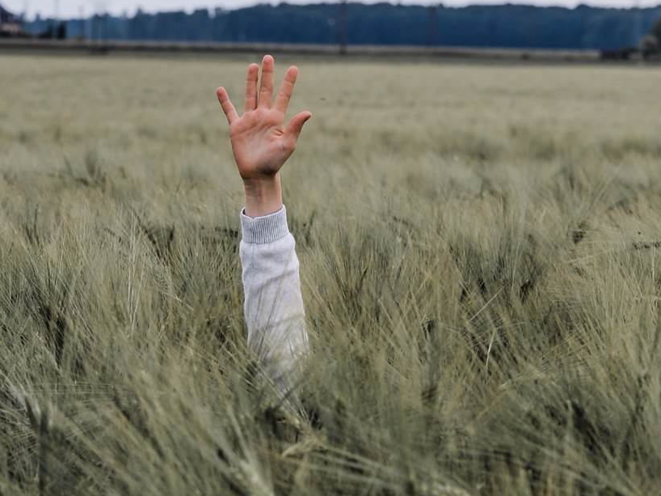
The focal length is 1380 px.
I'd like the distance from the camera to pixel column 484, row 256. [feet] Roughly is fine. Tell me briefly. That's 8 ft.
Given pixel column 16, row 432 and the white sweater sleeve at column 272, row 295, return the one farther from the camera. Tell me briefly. The white sweater sleeve at column 272, row 295, by depth.
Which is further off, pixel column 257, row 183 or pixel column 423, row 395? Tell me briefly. I think pixel column 257, row 183.
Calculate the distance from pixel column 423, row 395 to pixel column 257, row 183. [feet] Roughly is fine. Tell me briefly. ~2 ft
